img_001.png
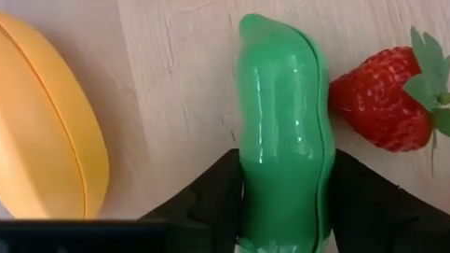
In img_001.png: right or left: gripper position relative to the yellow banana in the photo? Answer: right
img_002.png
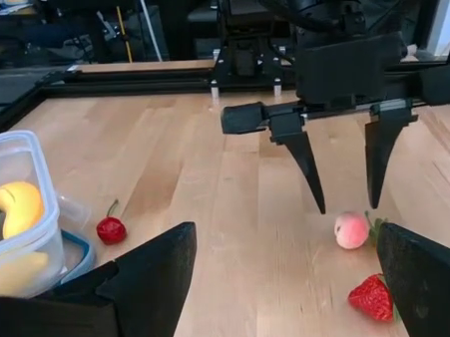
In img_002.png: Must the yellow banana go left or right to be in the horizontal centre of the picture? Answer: right
